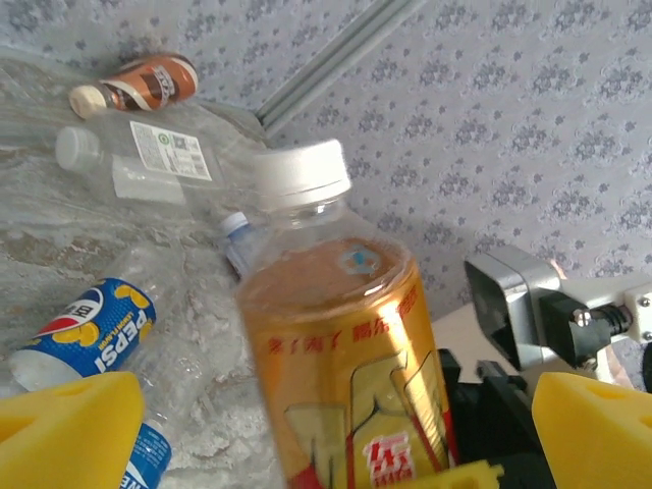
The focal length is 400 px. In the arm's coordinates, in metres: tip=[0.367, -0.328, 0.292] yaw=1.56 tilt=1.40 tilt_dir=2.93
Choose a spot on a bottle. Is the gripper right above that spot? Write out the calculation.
Bottle: pixel (94, 335)
Where the gripper would land: below the image
Error right in the image ≈ -0.009 m
Error up in the image ≈ 0.114 m
Image right, in the arm's axes = (cos(yaw), sin(yaw)) = (cos(1.56), sin(1.56)) = (0.011, 1.000)
Image up, in the arm's axes = (-sin(yaw), cos(yaw)) = (-1.000, 0.011)
Move = error right × image right + error up × image up = -0.009 × (0.011, 1.000) + 0.114 × (-1.000, 0.011) = (-0.114, -0.008) m
Goal = tip + move = (0.367, -0.328) + (-0.114, -0.008) = (0.253, -0.336) m
Distance to move = √((-0.114)² + (-0.008)²) = 0.114 m
Lined up (within 0.02 m)? 0.114 ≥ 0.02, so no
